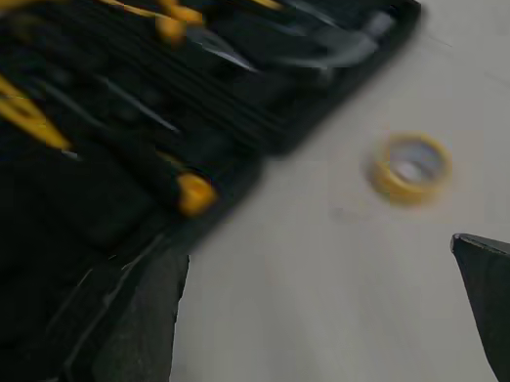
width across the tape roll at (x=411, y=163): 4.2 centimetres.
